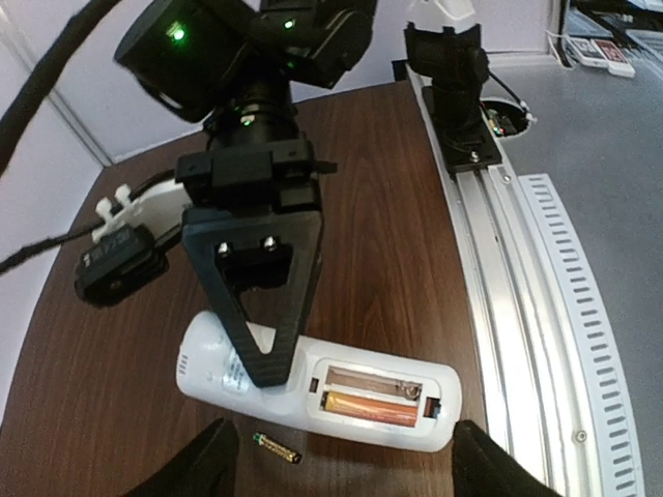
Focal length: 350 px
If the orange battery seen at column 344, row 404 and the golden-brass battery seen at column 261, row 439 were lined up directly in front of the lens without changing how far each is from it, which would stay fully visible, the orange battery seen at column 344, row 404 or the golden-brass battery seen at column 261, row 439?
the orange battery
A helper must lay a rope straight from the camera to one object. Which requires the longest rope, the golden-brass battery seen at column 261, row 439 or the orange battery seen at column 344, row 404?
the golden-brass battery
